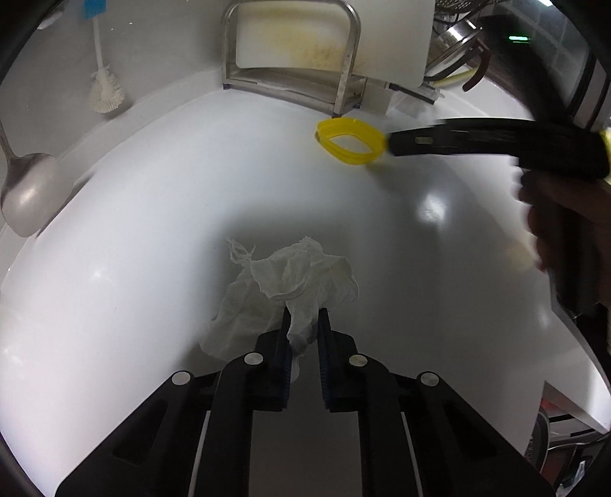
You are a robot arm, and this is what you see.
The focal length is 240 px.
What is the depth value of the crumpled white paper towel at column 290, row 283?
About 0.113m.

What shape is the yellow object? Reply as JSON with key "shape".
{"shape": "ring"}

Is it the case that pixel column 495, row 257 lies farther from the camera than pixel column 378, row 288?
Yes

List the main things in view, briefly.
Gripper, crumpled white cloth or paper, yellow ring, ladle, brush, metal rack, white board, hand with black device

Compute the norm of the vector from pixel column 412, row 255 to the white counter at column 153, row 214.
It comes to 0.215m.

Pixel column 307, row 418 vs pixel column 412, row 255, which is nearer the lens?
Pixel column 307, row 418, it seems.

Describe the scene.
A black two-fingered gripper is at a crumpled white cloth or paper on a glossy white surface. A yellow ring-shaped object lies farther back, near a metal rack holding a white board. A ladle and a brush are at the left, and a hand holds a black device at the right.

